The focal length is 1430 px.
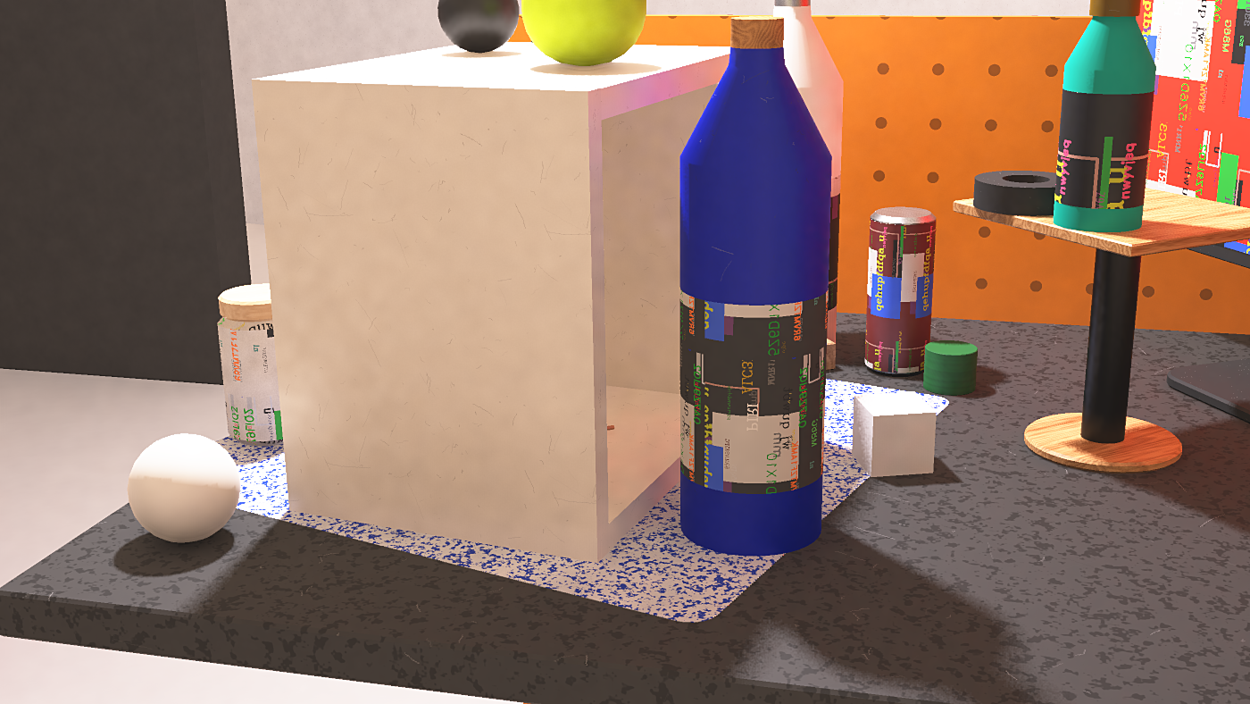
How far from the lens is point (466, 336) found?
0.841 metres

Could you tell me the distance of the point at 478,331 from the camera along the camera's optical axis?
83.7cm

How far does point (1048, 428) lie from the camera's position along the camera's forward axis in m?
1.038

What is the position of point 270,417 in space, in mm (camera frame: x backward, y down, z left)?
(-1035, 47, 257)

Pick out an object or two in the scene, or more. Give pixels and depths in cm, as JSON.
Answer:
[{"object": "cylinder", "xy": [950, 367], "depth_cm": 113.0}, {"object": "bottle", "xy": [1105, 123], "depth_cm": 88.5}]

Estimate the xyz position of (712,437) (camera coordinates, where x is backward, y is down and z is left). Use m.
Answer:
(-0.842, 0.050, -0.052)

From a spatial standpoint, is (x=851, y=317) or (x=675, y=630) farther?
(x=851, y=317)

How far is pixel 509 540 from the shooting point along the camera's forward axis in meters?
0.870

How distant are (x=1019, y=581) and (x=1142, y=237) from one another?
0.771 feet

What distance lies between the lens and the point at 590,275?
0.799 meters

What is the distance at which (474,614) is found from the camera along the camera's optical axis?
78.9 centimetres

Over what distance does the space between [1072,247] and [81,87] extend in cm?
229.2

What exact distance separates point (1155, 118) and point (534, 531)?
28.39 inches

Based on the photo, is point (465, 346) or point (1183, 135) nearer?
point (465, 346)

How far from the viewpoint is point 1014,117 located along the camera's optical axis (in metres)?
1.495

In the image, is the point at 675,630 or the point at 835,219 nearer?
the point at 675,630

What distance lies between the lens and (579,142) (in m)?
0.779

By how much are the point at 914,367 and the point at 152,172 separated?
2305 mm
